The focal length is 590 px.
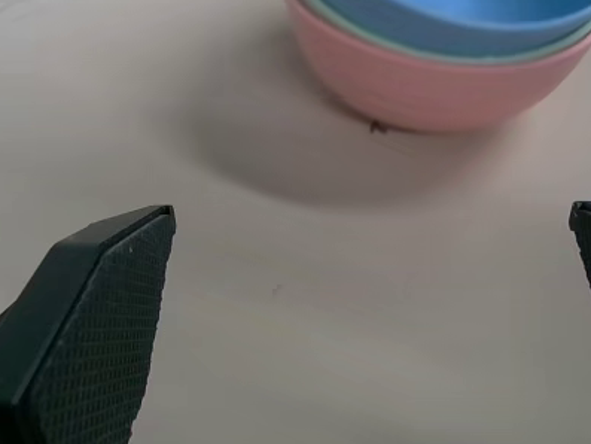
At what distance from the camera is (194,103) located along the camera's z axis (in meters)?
0.256

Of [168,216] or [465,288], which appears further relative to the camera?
[465,288]

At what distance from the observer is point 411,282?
20.0 cm

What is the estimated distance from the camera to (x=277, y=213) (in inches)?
8.60

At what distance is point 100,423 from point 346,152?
0.586 feet

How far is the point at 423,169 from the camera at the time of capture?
9.19 inches

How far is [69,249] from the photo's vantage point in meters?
0.078

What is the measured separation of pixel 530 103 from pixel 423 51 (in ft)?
0.180

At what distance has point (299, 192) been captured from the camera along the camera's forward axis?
0.738 ft

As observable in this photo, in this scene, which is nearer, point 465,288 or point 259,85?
point 465,288

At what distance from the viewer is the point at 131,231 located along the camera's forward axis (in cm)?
8.8

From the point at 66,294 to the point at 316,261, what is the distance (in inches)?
5.51

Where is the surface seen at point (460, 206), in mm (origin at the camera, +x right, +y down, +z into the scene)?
(63, -6, 221)

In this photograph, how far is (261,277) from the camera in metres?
0.201

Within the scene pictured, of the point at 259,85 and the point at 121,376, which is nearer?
the point at 121,376

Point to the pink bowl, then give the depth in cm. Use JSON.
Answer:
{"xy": [439, 82], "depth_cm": 19.4}

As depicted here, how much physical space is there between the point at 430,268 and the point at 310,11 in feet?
0.328

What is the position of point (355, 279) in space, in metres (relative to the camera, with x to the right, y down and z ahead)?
(0.020, 0.019, 0.201)
